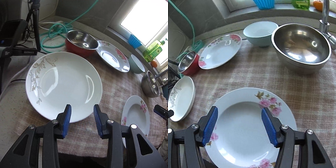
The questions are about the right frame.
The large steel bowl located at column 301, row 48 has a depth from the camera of 19.7 centimeters.
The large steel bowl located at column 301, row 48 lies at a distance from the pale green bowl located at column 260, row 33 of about 14.9 centimeters.
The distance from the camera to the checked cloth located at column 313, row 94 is 17.9 centimeters.
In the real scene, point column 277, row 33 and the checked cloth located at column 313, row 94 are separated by 16.9 centimeters, point to point.
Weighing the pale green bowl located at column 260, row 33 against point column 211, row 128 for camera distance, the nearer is point column 211, row 128.
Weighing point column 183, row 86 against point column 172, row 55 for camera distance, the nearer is point column 183, row 86.
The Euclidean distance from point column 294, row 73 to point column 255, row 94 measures 11.1 centimeters.
